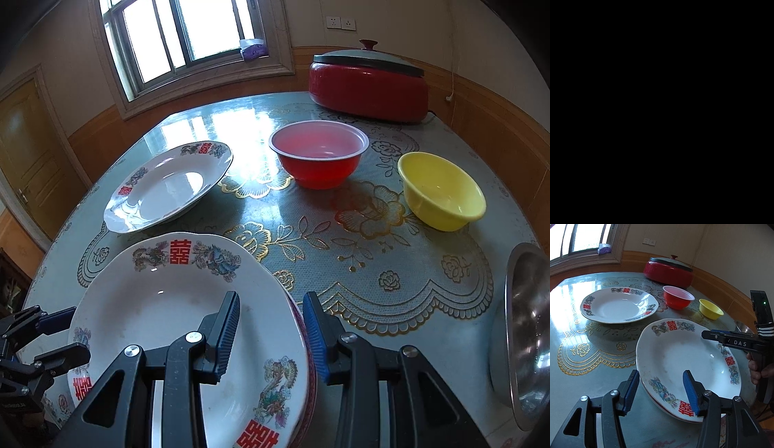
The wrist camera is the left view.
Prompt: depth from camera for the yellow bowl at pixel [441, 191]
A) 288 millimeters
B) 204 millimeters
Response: B) 204 millimeters

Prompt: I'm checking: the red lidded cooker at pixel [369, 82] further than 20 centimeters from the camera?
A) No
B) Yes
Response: B) Yes

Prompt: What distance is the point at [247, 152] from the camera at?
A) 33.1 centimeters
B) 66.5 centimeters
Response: A) 33.1 centimeters

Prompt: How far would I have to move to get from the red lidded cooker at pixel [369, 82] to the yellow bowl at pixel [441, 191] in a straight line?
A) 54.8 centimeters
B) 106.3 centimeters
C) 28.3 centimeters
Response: C) 28.3 centimeters

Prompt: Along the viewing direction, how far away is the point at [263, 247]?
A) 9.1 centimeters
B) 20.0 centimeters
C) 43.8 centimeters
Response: B) 20.0 centimeters

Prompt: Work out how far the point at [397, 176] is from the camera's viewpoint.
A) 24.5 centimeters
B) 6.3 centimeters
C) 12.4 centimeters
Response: A) 24.5 centimeters

